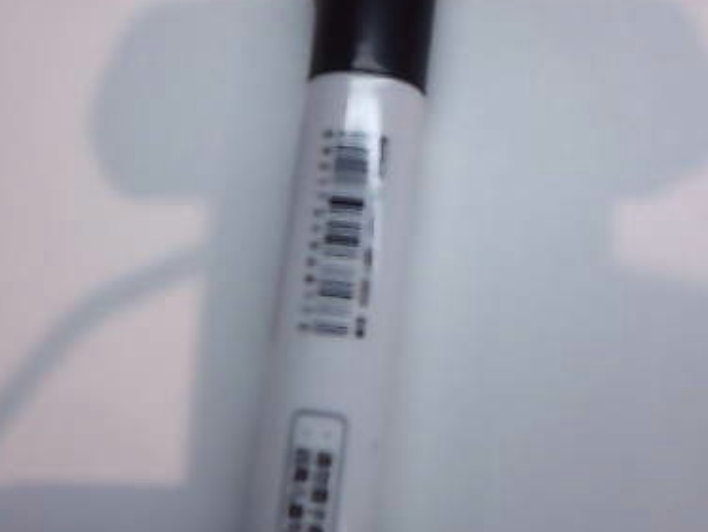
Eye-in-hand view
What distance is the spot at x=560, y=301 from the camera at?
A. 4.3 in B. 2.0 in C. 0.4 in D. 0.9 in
A

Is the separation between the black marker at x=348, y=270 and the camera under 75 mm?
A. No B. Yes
A

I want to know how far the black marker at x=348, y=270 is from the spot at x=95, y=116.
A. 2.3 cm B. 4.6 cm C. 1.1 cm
B

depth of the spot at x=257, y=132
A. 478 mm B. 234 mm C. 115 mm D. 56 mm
C

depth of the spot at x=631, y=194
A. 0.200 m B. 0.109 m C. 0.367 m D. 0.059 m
B

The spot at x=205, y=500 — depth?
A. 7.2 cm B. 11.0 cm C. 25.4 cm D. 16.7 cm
B

